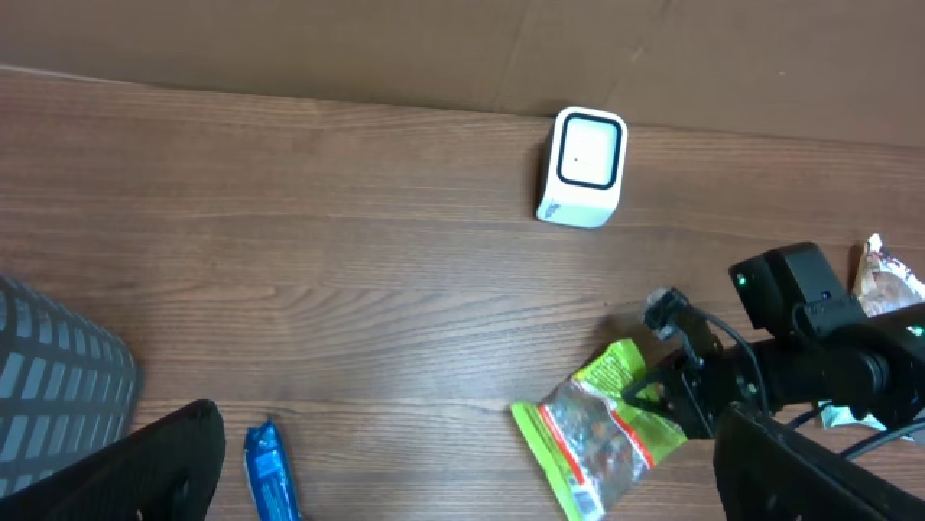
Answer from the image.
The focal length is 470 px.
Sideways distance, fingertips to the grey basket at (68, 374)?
left by 0.284 m
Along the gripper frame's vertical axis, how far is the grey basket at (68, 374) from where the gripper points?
down by 0.146 m
